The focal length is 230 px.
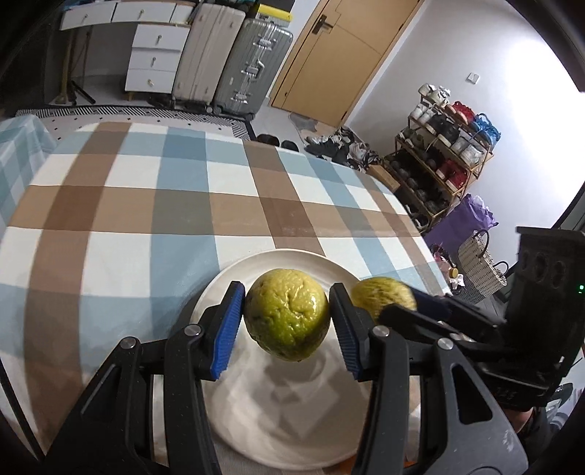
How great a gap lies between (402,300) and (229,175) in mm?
249

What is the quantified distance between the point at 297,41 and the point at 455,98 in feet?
4.675

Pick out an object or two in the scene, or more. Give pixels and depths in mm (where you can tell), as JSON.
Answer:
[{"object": "checked bench", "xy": [146, 205], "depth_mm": 201}, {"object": "glossy yellow-green fruit", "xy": [287, 314], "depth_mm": 98}, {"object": "white plate", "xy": [293, 431]}]

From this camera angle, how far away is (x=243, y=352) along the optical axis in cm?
15.2

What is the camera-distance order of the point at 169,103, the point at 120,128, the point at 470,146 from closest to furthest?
1. the point at 120,128
2. the point at 470,146
3. the point at 169,103

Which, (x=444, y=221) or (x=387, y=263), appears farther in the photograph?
(x=444, y=221)

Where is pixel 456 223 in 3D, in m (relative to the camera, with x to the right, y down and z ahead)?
(1.039, -0.032, 1.096)

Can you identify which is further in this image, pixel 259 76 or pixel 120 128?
pixel 259 76

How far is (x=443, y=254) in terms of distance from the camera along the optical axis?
0.825 m

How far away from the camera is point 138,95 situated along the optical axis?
3.544 feet

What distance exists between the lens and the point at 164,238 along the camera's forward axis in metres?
0.189

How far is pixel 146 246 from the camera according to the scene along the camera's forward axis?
17.5cm

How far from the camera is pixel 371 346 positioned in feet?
0.239

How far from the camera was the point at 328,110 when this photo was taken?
7.076 ft

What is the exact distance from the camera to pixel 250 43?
3.321ft

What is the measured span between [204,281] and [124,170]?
0.566 ft

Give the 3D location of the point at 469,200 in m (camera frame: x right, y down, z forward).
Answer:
(1.125, -0.175, 1.046)

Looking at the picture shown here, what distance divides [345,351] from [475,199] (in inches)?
60.38
